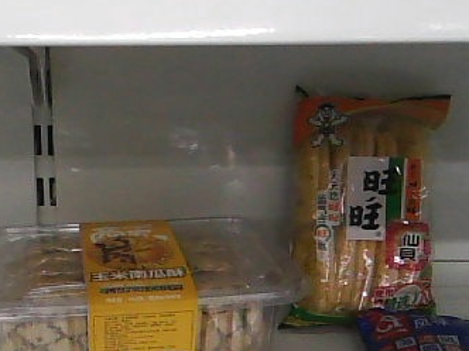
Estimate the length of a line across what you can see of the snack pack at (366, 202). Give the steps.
True size ≈ 17.8 cm
Opposite edges: (361, 309), (372, 99)
Size in pixels = √((372 - 361)² + (309 - 99)²) = 210 px
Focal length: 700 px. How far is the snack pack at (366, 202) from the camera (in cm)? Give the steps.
Depth = focal length · true size / size in pixels = 700 · 17.8 / 210 = 59.3 cm
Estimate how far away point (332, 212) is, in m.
0.58
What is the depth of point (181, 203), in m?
0.65
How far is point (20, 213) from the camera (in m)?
0.65
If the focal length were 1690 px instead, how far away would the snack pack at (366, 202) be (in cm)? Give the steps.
Depth = focal length · true size / size in pixels = 1690 · 17.8 / 210 = 143.2 cm
